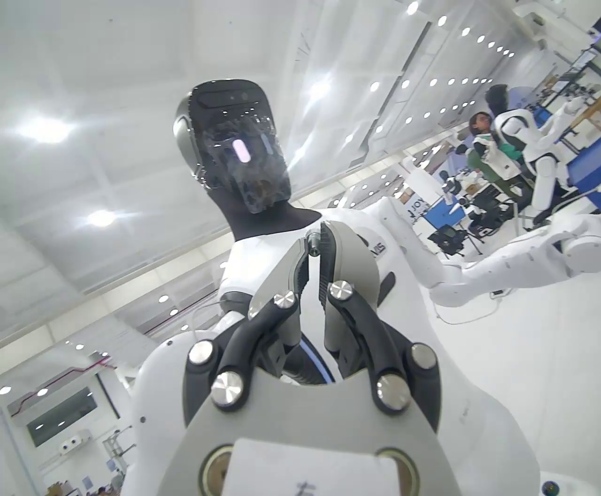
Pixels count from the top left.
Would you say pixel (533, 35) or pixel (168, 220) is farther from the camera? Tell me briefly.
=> Depth comparison of pixel (533, 35) and pixel (168, 220): the farther is pixel (533, 35).
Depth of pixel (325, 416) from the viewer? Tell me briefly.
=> Pixel (325, 416) lies at roughly 0.05 m from the camera.
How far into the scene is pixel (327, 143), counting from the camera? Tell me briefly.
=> Pixel (327, 143) sits 4.99 m from the camera.
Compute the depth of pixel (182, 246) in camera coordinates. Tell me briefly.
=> Relative to the camera, pixel (182, 246) sits at a depth of 4.34 m.
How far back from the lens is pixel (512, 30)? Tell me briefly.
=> Pixel (512, 30) lies at roughly 5.09 m from the camera.
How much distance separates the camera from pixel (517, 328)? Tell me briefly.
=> From where the picture was taken, pixel (517, 328) is about 1.72 m away.
